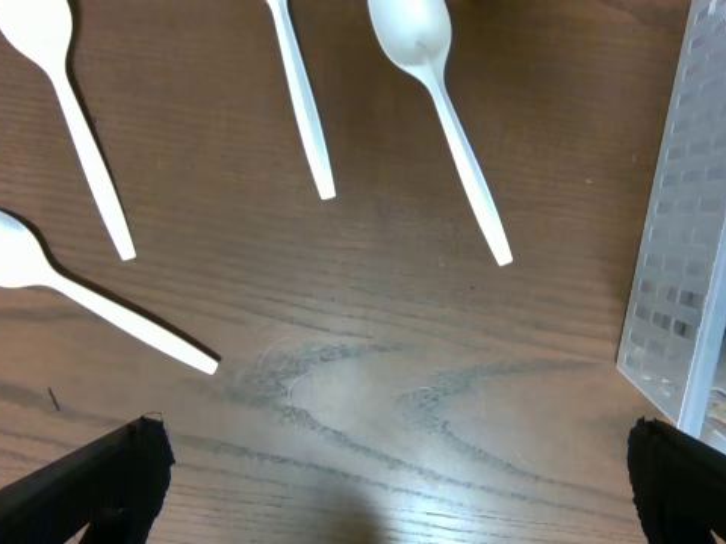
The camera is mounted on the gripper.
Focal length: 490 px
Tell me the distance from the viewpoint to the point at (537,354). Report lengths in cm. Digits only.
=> 26.7
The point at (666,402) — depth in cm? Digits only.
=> 20.1
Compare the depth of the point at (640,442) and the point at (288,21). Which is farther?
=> point at (288,21)
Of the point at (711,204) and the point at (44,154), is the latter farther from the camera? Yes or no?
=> Yes
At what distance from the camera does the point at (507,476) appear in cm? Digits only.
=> 27.6
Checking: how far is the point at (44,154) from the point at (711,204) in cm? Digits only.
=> 32.3
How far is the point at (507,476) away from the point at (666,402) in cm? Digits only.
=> 10.8
